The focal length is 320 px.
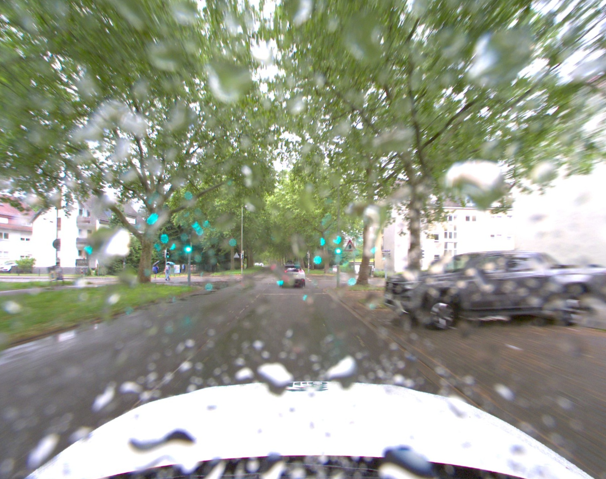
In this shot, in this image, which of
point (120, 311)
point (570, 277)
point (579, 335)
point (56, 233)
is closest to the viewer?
point (579, 335)

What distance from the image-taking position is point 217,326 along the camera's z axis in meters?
7.89

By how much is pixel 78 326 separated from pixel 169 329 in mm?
2761

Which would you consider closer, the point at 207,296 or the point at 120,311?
the point at 120,311

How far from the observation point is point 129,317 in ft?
31.0

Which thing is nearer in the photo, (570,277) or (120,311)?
(570,277)

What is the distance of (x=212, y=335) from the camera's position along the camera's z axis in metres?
6.85

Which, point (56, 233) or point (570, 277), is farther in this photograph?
point (56, 233)

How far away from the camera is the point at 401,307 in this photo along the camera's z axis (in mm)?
7520

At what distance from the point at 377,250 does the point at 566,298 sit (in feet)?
166

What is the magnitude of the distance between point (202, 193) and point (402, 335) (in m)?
20.0

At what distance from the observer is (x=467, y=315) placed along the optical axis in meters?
7.36

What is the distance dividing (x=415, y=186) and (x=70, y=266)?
4647 centimetres

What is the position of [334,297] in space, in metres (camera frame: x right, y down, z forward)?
(1.43, 2.63, 14.59)

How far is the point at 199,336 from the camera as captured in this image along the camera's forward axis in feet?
22.3

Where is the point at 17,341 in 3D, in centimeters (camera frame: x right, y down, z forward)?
(-580, 204, 630)

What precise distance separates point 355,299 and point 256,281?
16.4 meters

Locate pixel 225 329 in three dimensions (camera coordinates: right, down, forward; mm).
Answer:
(-1839, 2120, 7494)

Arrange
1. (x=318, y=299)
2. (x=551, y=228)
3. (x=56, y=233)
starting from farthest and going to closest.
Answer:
(x=56, y=233) → (x=551, y=228) → (x=318, y=299)

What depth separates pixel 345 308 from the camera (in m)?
10.8

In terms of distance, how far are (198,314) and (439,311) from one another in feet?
22.5

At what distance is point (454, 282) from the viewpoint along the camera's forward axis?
7.34 m

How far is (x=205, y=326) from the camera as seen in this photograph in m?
7.78
